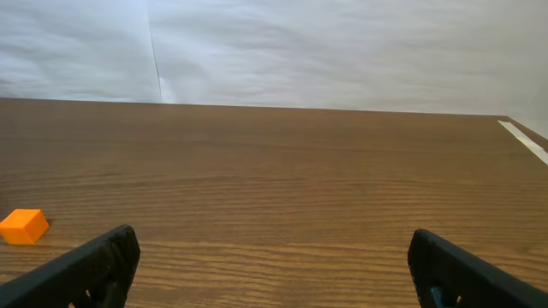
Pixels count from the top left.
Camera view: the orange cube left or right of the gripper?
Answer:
Left.
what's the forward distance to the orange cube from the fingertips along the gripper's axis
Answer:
About 14.0 cm.
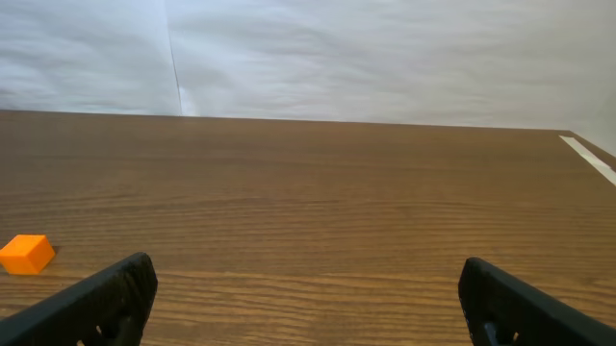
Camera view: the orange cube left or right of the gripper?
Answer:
Left.
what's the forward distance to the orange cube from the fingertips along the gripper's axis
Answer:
About 14.0 cm.
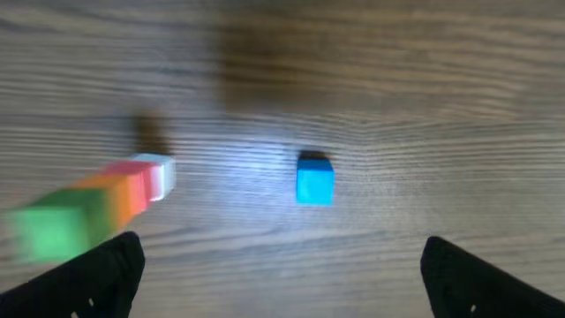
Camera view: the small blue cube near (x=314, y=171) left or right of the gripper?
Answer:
Right.
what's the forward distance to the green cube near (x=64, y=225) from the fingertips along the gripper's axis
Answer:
About 2.3 cm.
